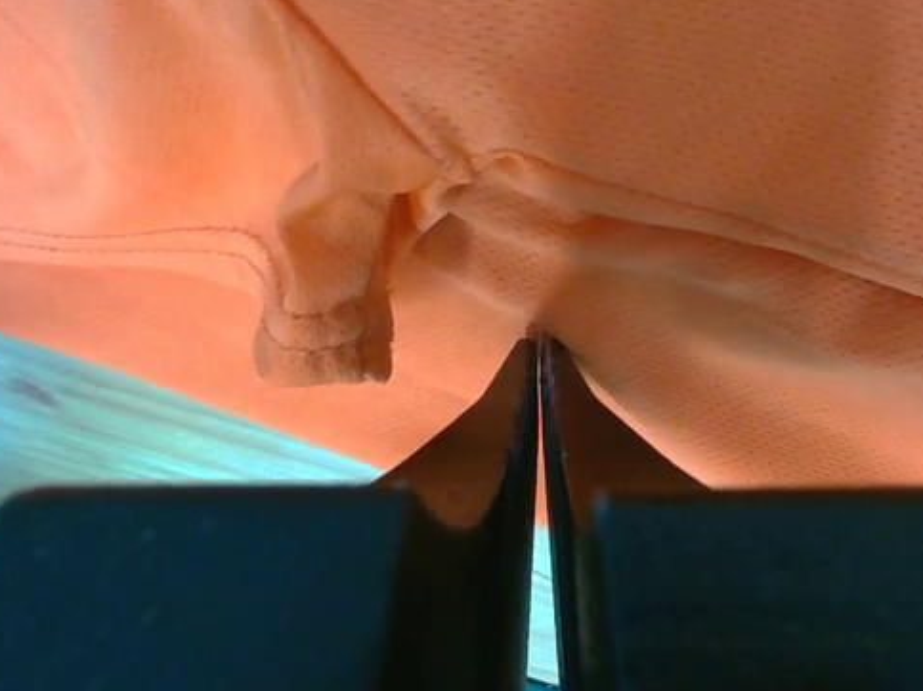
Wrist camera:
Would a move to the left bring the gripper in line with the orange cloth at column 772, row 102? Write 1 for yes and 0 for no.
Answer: 0
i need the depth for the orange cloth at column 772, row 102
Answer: roughly 8.8 centimeters
